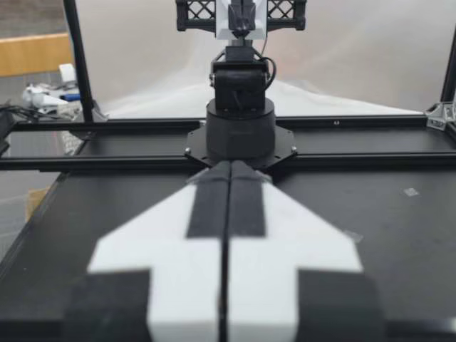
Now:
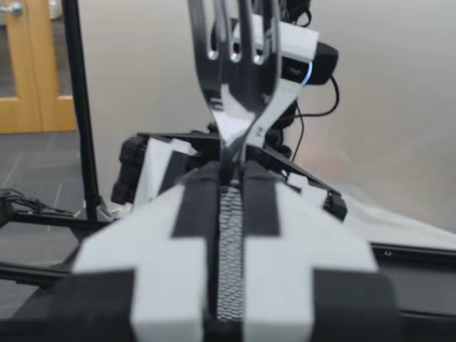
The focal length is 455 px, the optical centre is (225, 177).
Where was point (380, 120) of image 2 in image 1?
[322, 18]
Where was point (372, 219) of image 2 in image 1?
[320, 103]
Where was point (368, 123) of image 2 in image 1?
[313, 22]
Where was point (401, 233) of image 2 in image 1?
[344, 109]
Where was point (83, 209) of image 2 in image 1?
[80, 112]
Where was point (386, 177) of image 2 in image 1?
[329, 68]
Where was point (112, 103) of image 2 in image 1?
[96, 14]
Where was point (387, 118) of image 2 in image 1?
[327, 16]
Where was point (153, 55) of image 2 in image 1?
out of view
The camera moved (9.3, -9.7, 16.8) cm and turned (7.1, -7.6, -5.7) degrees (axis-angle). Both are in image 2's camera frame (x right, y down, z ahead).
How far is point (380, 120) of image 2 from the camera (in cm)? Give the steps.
Same point in image 1: (322, 18)
Lens distortion: small
With the camera's turn undone = (322, 18) rotated by (-7.1, 7.6, 5.7) degrees = (396, 87)
Disparity in y = 87 - 120 = -33 px
Pixels from centre = 87 - 177 = -90 px
Depth = (focal length * move down - pixels from centre * move ahead) / disparity = (455 * (-9.7) - (-90) * 16.8) / (-33) = (-4413.5 - (-1512)) / (-33) = -2901.5 / (-33) = 87.9 cm
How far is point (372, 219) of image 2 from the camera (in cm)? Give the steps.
Same point in image 1: (320, 103)
Lens distortion: small
With the camera's turn undone = (320, 103) rotated by (-7.1, 7.6, 5.7) degrees = (388, 171)
Disparity in y = 171 - 219 = -48 px
Pixels from centre = 171 - 177 = -6 px
Depth = (focal length * move down - pixels from centre * move ahead) / disparity = (455 * (-9.7) - (-6) * 16.8) / (-48) = (-4413.5 - (-100.8)) / (-48) = -4312.7 / (-48) = 89.8 cm
